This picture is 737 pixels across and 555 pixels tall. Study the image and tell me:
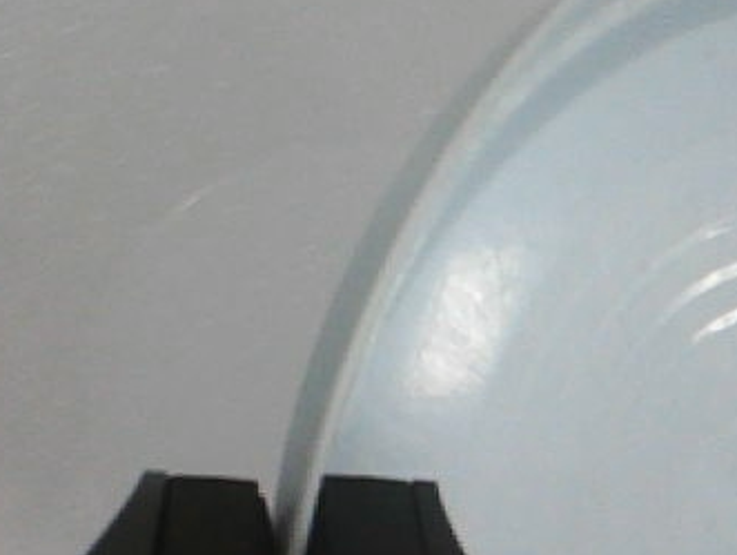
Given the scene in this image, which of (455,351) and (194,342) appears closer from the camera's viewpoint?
(455,351)

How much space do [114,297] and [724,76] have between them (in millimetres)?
130

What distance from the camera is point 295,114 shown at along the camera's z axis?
9.55 inches

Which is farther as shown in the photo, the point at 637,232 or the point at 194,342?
the point at 194,342

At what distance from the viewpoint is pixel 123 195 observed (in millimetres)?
229

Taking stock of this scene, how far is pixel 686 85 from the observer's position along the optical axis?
0.150m

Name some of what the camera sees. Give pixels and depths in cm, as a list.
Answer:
- plate (691, 409): 15.9 cm

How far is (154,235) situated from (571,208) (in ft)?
0.366

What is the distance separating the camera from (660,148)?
15.0 centimetres

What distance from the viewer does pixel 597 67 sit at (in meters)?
0.143

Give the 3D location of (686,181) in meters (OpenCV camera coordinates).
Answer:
(0.043, -0.013, 0.153)

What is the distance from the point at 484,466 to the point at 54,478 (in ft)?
0.371

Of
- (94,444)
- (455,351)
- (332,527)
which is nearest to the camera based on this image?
(332,527)

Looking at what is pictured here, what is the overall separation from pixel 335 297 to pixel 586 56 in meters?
0.103

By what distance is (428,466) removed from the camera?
14.1cm

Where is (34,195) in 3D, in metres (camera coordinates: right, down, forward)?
(-0.069, -0.017, 0.222)

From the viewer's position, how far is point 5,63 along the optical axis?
22.1 cm

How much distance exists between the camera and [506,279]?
0.469 ft
